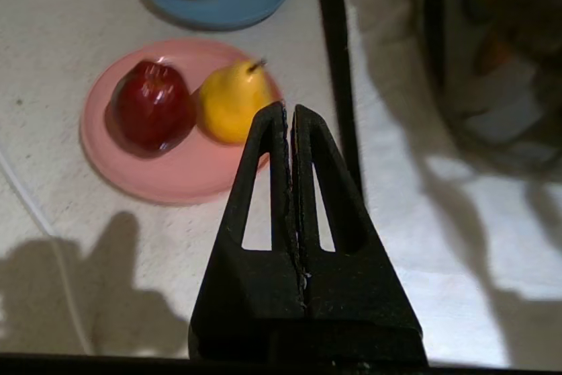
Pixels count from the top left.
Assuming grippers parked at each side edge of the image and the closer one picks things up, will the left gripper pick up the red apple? yes
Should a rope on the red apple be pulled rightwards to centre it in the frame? yes
